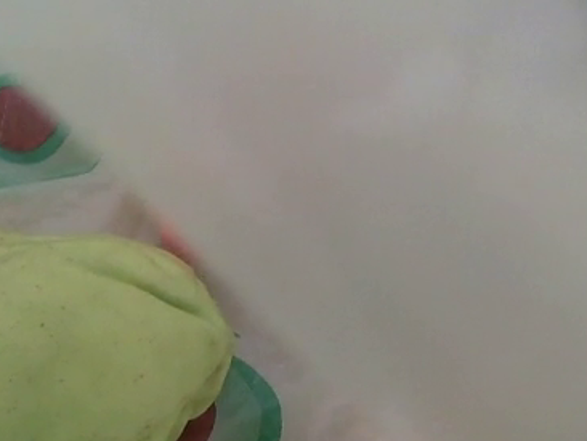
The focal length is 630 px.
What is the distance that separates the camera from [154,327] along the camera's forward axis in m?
0.130

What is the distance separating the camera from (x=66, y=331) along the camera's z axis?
126 millimetres

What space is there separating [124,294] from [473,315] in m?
0.121

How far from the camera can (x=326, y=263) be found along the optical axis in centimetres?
19.6

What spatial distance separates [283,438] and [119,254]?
2.91 inches

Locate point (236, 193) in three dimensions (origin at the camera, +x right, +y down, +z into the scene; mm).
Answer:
(-17, -8, 194)

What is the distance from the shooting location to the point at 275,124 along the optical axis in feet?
0.680

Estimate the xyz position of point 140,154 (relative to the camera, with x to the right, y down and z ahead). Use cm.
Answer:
(-4.5, -1.9, 18.8)

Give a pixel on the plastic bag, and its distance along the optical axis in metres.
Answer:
(489, 183), 0.225 metres

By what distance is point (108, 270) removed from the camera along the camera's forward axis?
13.2 centimetres

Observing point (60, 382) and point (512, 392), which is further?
point (512, 392)

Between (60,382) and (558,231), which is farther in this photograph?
(558,231)

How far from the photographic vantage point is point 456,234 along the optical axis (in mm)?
212

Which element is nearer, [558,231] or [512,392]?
[512,392]

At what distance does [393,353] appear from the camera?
19.2 cm

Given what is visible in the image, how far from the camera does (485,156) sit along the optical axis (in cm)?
22.9

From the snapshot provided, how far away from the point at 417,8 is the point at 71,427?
0.196 meters

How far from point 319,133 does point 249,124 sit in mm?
24
